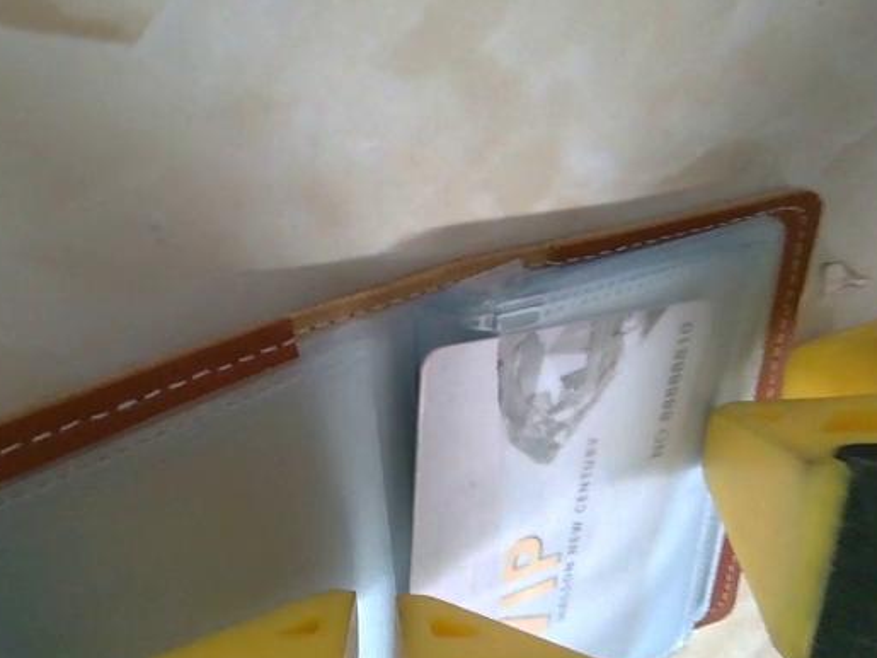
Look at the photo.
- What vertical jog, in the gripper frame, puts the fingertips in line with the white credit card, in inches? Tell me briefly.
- Looks like 0.8 inches up.
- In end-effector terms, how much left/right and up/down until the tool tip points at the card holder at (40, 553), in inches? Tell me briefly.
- About 1.7 inches to the left and 0.6 inches up.
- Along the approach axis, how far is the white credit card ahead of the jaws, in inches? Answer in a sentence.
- I'd say 0.7 inches.
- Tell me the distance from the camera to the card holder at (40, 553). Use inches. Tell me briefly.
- Approximately 3.4 inches.
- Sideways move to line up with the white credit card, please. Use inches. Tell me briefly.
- Close to 1.1 inches to the right.
